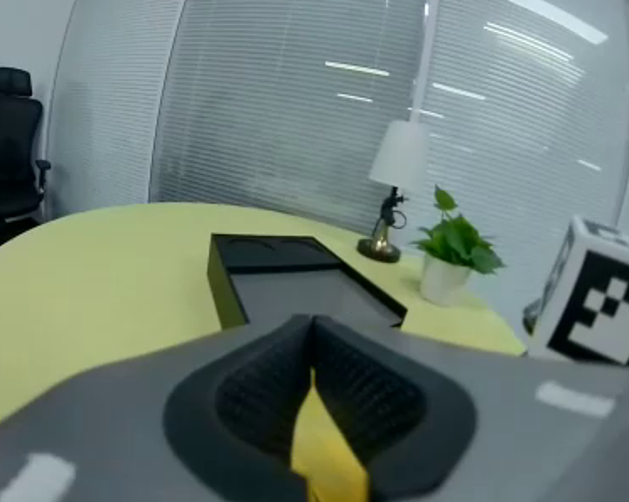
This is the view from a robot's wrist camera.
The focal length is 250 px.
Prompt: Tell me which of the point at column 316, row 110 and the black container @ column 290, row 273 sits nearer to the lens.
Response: the black container @ column 290, row 273

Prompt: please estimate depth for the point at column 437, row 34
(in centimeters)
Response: approximately 65.6 centimeters

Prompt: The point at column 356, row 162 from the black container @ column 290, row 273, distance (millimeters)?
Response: approximately 634 millimeters

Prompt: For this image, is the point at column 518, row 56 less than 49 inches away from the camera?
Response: yes

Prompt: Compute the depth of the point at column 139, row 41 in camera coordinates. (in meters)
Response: approximately 0.802 meters

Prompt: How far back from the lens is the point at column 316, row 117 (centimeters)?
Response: approximately 83.5 centimeters

